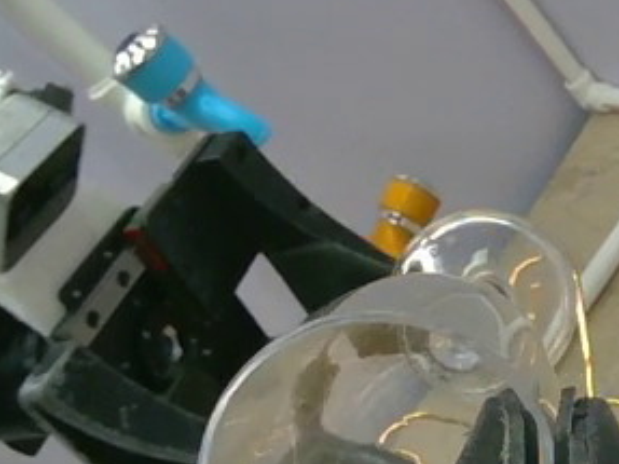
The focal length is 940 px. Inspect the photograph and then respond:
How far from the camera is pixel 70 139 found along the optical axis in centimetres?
32.2

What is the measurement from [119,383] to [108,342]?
0.032 meters

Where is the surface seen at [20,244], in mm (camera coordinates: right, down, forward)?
(-86, 4, 323)

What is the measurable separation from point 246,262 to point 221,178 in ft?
0.122

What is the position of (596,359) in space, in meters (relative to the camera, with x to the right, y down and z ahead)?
(0.262, 0.119, 0.835)

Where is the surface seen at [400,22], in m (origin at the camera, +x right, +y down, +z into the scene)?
(0.092, -0.210, 0.948)

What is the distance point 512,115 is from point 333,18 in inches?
9.66

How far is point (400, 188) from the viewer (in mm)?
637

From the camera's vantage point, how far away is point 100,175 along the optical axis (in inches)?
32.75

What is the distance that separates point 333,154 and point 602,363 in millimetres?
327

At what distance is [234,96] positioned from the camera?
0.878 meters

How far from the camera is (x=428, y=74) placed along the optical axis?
97.4 cm

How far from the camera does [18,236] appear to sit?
321 millimetres

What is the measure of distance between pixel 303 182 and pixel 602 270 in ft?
0.979

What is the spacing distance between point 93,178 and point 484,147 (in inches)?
16.02

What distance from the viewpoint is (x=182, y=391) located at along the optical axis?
0.355 meters

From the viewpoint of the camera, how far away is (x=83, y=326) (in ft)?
1.105

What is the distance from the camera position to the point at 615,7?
0.902 m
